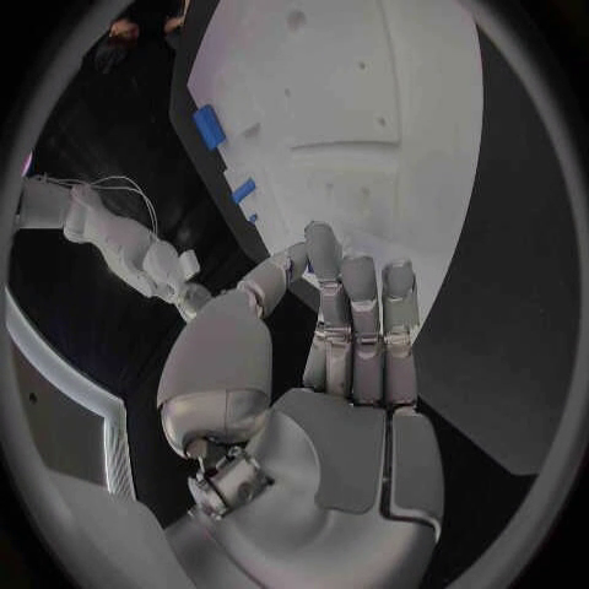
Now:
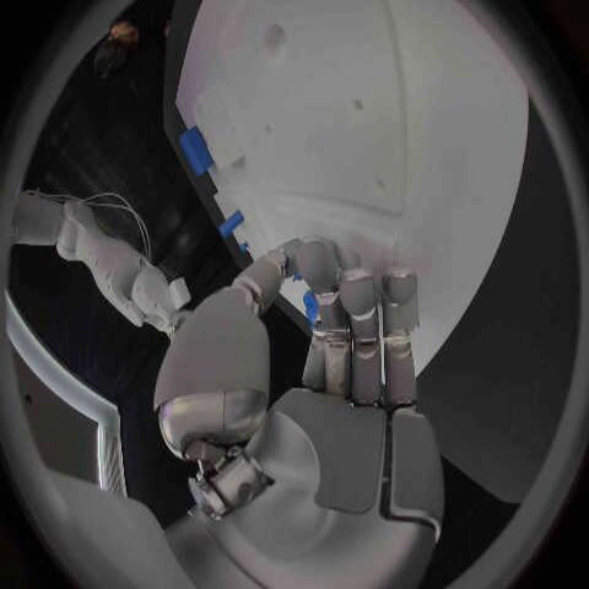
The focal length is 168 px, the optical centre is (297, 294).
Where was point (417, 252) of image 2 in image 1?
[414, 179]
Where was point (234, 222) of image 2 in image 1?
[245, 192]
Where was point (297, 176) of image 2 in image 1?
[310, 130]
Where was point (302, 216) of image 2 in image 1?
[313, 169]
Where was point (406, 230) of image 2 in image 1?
[403, 160]
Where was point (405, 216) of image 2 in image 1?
[401, 149]
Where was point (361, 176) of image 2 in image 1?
[363, 119]
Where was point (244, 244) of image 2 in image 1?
[253, 217]
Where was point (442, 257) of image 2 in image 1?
[435, 179]
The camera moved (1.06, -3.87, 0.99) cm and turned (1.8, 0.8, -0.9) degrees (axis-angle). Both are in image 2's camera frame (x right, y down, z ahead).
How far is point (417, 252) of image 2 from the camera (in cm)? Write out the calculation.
Same point in image 1: (414, 179)
Lens distortion: too large to triangulate
Depth ≈ 7.9 cm
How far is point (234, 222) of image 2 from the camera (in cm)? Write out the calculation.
Same point in image 1: (245, 192)
Lens distortion: too large to triangulate
Depth ≈ 21.7 cm
